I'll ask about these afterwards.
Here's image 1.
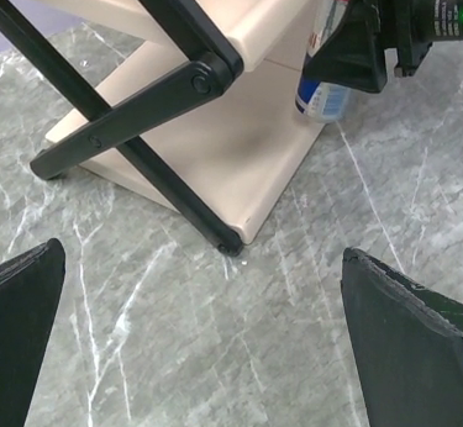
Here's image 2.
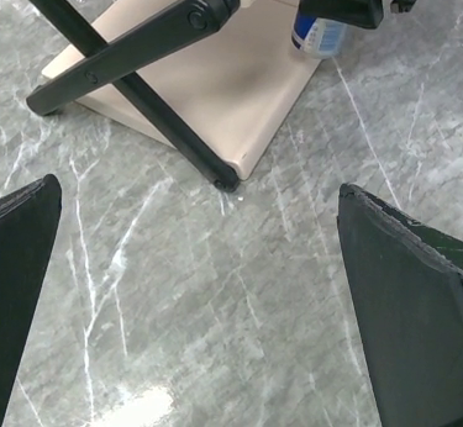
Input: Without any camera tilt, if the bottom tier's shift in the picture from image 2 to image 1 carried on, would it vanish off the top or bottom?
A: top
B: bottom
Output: B: bottom
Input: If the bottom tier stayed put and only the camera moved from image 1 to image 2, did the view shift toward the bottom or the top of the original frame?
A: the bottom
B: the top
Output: A: the bottom
